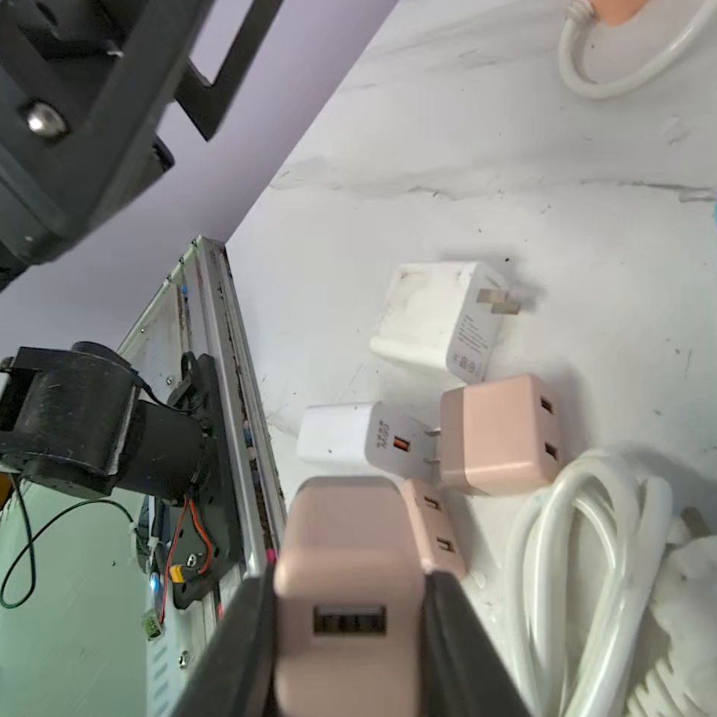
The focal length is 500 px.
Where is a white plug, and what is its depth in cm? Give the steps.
Pixel: (445, 308)
Edges: (387, 294), (496, 334)
Size in the image = sqrt((496 - 387)^2 + (334 - 294)^2) = 116 px
True size ≈ 6.1 cm
Depth = focal length * true size / size in the image = 500 * 6.1 / 116 = 26.3 cm
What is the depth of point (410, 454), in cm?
24.2
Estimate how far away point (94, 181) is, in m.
0.11
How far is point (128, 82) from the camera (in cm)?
11.0
